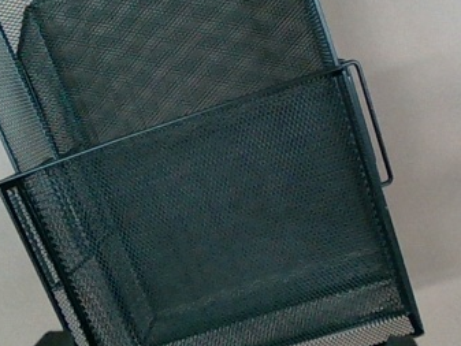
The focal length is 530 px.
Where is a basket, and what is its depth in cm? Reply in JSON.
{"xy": [194, 201], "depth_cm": 50.4}
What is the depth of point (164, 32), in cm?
48.0
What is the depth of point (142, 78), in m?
0.489
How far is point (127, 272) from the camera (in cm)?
50.8
